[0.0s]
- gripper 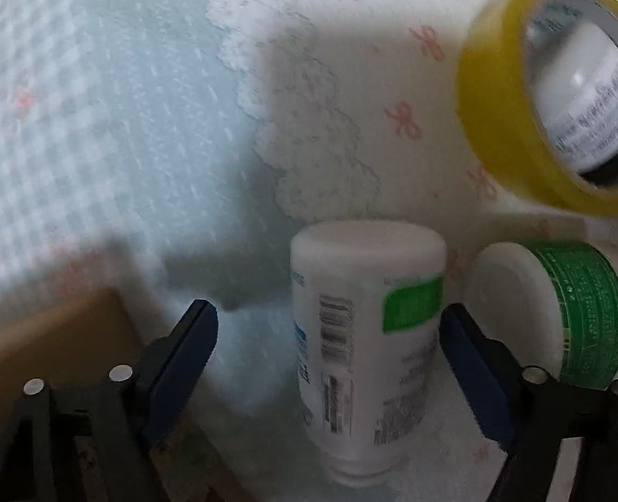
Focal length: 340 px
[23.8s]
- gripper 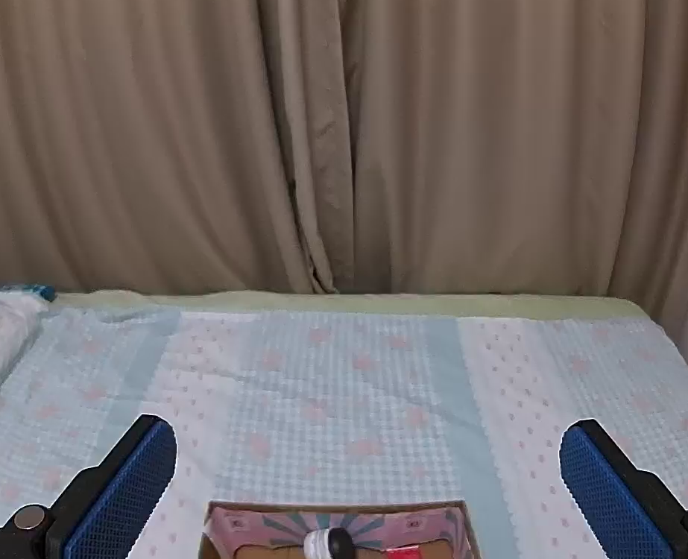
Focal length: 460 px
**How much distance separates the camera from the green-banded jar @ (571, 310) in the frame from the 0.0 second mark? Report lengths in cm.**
Depth: 8cm.

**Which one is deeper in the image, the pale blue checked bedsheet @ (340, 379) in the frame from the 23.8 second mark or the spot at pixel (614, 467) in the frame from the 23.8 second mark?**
The pale blue checked bedsheet @ (340, 379) in the frame from the 23.8 second mark.

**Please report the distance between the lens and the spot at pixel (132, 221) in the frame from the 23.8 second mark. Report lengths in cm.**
Close to 89cm.

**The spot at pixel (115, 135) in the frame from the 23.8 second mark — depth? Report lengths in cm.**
Looks like 81cm.

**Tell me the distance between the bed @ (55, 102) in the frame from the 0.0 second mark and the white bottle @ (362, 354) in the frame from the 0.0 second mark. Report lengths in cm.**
roughly 15cm

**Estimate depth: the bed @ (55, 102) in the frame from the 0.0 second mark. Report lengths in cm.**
The depth is 10cm.

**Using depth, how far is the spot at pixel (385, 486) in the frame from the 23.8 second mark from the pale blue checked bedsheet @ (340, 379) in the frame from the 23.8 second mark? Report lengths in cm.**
It's about 24cm.

